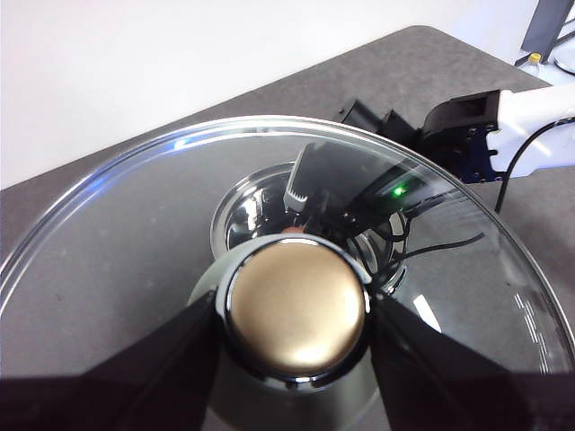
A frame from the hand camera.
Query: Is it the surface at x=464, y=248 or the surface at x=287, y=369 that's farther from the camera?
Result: The surface at x=464, y=248.
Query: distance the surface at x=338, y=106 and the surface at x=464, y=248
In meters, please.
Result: 0.737m.
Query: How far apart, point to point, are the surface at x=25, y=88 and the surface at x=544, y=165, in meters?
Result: 0.734m.
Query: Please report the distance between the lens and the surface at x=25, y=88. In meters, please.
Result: 0.653m.
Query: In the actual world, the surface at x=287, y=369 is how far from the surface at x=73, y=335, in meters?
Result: 0.126m.
